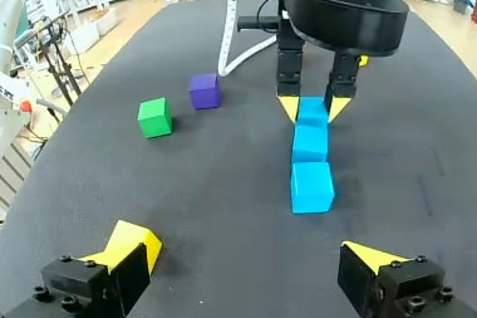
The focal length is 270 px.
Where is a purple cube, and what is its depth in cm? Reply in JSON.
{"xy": [203, 86], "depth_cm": 28.9}
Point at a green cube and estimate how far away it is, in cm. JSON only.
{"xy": [153, 112], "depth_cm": 26.6}
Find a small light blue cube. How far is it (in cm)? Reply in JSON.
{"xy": [313, 115], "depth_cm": 24.7}
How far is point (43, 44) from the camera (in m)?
1.094
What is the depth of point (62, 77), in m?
1.241
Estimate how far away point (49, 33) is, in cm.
101.5
